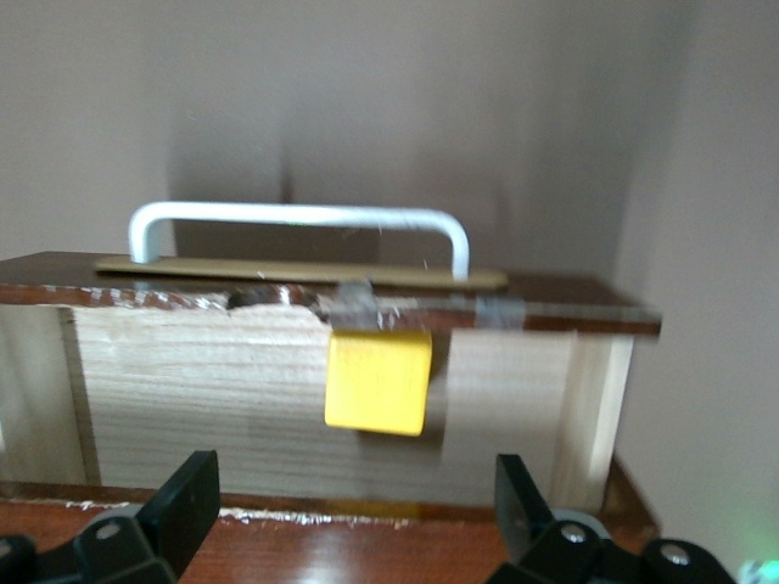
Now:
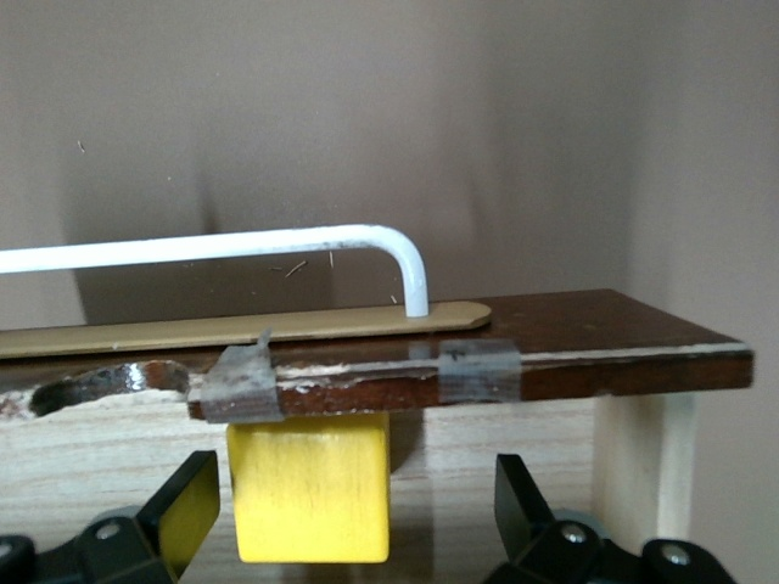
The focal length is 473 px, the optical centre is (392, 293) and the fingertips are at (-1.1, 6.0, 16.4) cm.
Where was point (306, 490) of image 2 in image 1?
[375, 380]
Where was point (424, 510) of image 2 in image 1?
[440, 415]
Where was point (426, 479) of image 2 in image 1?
[445, 395]
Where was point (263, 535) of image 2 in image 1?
[343, 407]
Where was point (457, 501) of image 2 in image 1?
[464, 413]
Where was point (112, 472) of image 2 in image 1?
[222, 365]
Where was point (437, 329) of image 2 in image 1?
[474, 287]
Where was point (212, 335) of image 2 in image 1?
[323, 274]
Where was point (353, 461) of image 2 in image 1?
[409, 364]
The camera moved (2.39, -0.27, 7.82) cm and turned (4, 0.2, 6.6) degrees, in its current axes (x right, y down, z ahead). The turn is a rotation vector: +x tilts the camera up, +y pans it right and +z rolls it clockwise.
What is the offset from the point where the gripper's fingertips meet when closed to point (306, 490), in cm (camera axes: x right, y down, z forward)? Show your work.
Same point in image 1: (375, 380)
Lens distortion: small
With the camera's turn undone = (375, 380) rotated by (-4, -0.2, -6.6) degrees = (385, 416)
Shift in x = 385 - 306 = 79 px
Pixels from centre = 385 - 392 = -7 px
Depth = (focal length · move right - pixels from centre · move ahead) / shift = (473 · 2.39 - (-7) · 7.82) / 79 = (1130.47 - (-54.74)) / 79 = 1185.21 / 79 = 15.0 cm
Right of the camera = (x - centre x) · depth / focal length = (306 - 392) · 15.0 / 473 = -2.7 cm
Down from the camera = (y - centre y) · depth / focal length = (490 - 293) · 15.0 / 473 = 6.2 cm
From the fingertips = (right, down, depth) - fingertips = (-2.7, 6.2, 15.0) - (-1.1, 6.0, 16.4) = (-1.6, 0.2, -1.4) cm
Would closing now pinch that exact spot? yes
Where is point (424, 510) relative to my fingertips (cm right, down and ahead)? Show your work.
Same point in image 1: (440, 415)
Lens distortion: small
With the camera's turn undone = (440, 415) rotated by (-4, -0.2, -6.6) degrees = (455, 444)
Shift in y = 444 - 510 = -66 px
Pixels from centre = 444 - 293 = 151 px
Depth = (focal length · move down - pixels from centre · move ahead) / shift = (473 · (-0.27) - 151 · 7.82) / (-66) = (-127.71 - 1180.82) / (-66) = -1308.53 / (-66) = 19.8 cm
Right of the camera = (x - centre x) · depth / focal length = (424 - 392) · 19.8 / 473 = 1.3 cm
Down from the camera = (y - centre y) · depth / focal length = (510 - 293) · 19.8 / 473 = 9.1 cm
From the fingertips = (right, down, depth) - fingertips = (1.3, 9.1, 19.8) - (-1.1, 6.0, 16.4) = (2.4, 3.1, 3.4) cm
Would closing now pinch that exact spot? no
